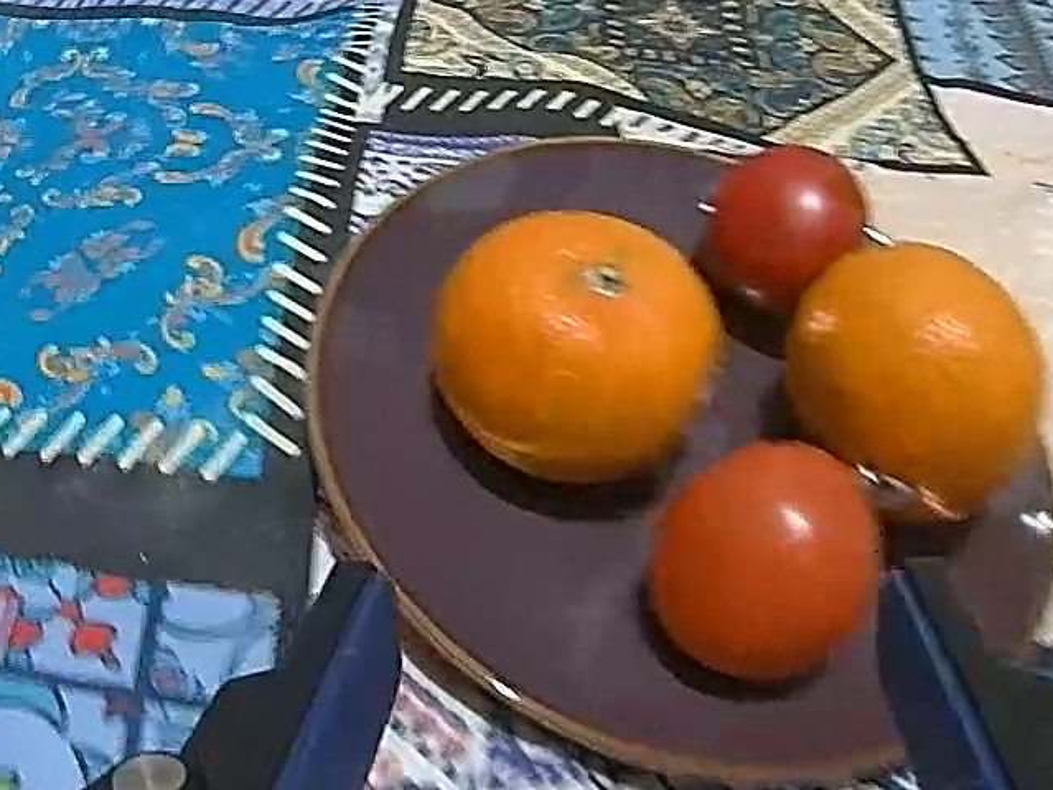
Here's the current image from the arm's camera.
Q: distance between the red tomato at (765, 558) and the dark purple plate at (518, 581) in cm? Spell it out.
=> Six centimetres.
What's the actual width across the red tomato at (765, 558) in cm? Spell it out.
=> Five centimetres.
